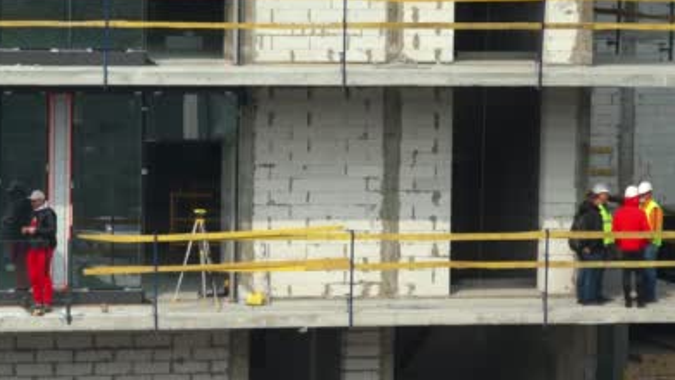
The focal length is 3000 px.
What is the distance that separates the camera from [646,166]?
146 feet

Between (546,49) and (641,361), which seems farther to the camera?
(641,361)

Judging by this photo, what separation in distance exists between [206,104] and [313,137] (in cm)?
136

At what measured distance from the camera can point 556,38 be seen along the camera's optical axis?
36.2 m

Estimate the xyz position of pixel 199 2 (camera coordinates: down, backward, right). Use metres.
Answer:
(-2.38, -38.09, -1.75)

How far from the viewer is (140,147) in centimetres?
3526

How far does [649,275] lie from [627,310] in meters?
0.60

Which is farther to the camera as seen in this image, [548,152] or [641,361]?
[641,361]

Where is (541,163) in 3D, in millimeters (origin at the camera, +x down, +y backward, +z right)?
(-326, -36623, 2483)

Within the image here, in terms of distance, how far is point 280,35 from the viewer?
3569cm

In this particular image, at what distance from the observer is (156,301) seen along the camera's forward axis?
34.8 metres

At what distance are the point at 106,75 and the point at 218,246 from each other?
142 inches

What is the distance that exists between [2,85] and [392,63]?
4712 mm

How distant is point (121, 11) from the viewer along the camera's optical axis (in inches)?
1385

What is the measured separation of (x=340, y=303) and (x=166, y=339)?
2.14 metres

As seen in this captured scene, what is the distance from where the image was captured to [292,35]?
3570 centimetres

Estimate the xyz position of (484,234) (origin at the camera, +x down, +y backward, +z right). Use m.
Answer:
(0.54, -36.77, 1.80)

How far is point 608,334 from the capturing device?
146 ft

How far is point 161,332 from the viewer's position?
35971 millimetres

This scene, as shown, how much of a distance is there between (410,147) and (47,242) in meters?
4.64

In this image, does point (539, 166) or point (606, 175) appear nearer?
point (539, 166)
